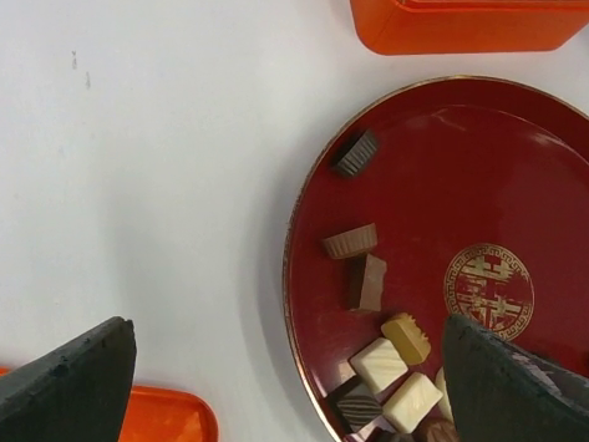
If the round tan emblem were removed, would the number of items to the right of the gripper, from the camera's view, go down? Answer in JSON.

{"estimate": "yes"}

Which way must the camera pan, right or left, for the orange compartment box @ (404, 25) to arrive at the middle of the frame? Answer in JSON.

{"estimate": "right"}

